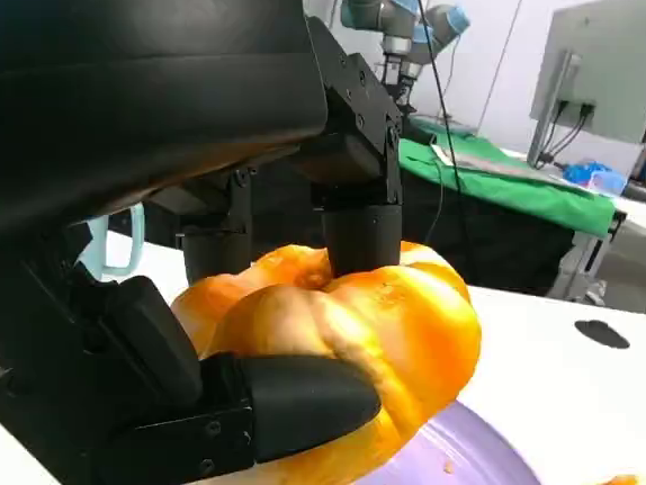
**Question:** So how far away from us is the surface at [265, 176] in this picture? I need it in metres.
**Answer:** ~0.777 m.

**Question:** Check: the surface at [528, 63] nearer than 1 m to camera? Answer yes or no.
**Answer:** No.

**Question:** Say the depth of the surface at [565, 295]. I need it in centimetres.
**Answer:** ~84.1 cm.

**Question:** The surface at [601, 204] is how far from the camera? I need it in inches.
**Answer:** ~31.0 in.

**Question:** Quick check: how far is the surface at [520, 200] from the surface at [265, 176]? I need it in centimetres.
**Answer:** ~46.1 cm.

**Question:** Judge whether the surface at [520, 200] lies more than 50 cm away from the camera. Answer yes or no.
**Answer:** Yes.

